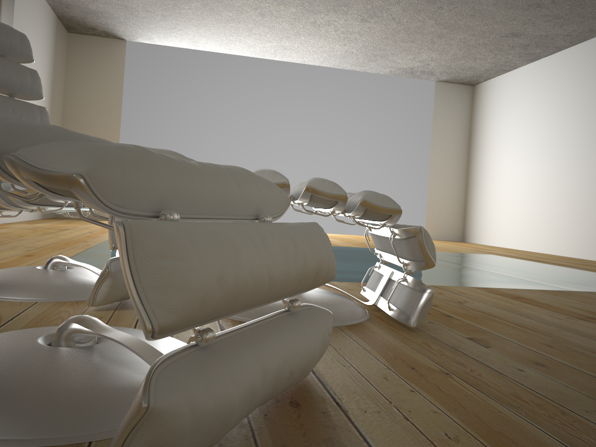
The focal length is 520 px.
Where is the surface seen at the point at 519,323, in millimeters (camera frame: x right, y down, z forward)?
(726, 380, 1692)

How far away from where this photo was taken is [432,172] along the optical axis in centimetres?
797

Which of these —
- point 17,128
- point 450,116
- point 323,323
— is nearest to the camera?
point 17,128

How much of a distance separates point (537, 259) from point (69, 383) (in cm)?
509

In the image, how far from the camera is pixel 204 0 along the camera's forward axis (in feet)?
17.8

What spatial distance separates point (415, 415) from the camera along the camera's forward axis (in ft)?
2.77

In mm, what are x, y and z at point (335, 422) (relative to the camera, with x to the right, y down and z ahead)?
(58, 331, 797)

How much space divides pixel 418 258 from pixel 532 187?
18.8ft

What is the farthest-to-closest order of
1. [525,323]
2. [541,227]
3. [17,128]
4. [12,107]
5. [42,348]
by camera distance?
[541,227], [12,107], [525,323], [42,348], [17,128]

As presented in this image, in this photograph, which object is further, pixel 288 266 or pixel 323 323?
pixel 323 323

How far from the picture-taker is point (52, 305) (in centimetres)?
149

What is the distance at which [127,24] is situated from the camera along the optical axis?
6.33m

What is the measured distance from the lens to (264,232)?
74cm

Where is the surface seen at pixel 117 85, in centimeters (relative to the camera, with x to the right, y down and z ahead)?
(-244, -165, 696)

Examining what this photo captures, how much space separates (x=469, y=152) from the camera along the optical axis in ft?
26.5

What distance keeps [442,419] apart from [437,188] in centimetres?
744

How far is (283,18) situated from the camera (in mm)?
5793

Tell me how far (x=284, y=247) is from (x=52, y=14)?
253 inches

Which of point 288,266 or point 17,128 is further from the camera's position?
point 288,266

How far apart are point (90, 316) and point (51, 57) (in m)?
6.12

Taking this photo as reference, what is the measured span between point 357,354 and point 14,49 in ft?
5.81

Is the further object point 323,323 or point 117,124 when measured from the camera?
point 117,124

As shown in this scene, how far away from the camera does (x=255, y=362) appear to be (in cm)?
71
